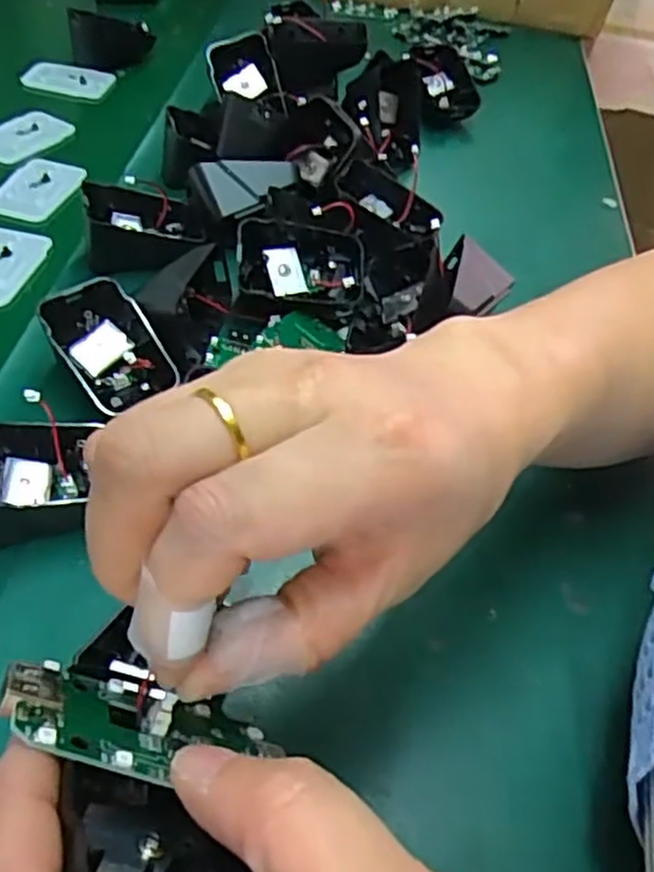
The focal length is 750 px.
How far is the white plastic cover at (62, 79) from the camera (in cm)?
59.7
